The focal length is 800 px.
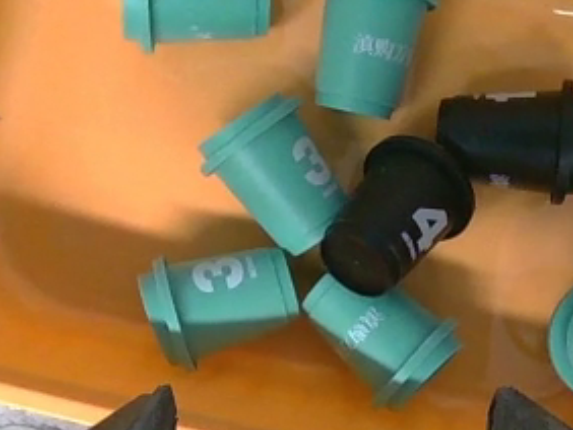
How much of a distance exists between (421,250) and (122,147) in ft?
0.352

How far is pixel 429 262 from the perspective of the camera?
258 millimetres

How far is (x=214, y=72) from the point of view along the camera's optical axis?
10.56 inches

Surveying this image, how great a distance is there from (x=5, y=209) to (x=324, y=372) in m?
0.117

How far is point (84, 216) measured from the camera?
0.886 feet

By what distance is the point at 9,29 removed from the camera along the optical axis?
26.9 centimetres

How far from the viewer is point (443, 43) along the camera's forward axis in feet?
0.852

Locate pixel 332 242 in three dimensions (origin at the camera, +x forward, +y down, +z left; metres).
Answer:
(0.225, 0.008, -0.013)

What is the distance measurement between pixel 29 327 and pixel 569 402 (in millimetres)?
172

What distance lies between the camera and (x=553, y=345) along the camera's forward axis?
217mm

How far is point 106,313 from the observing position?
10.47 inches

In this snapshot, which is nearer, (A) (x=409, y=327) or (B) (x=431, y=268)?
(A) (x=409, y=327)

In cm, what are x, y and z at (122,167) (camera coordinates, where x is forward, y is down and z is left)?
(27.0, -1.5, 5.3)

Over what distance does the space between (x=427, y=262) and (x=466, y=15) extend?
7.9 centimetres

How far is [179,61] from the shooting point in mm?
269

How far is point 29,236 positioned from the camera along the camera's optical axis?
27.0 cm

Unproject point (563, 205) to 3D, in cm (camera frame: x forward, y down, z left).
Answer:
(25.4, -0.3, -9.0)

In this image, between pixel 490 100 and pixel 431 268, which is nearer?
pixel 490 100

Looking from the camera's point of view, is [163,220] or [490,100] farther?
[163,220]

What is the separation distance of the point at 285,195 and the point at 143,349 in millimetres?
69

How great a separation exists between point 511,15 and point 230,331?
0.133 metres
